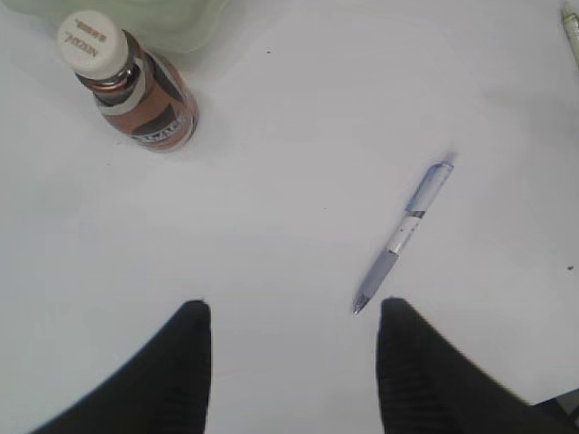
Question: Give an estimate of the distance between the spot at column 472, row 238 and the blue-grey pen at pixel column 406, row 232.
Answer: 5.5 cm

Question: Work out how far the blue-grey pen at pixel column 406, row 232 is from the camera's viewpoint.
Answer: 40.8 cm

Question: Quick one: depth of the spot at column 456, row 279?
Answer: 41.6 cm

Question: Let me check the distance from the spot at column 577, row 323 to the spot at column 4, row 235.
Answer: 45.3 cm

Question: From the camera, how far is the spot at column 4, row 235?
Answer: 41.8 cm

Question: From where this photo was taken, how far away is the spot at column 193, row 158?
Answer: 42.1 cm

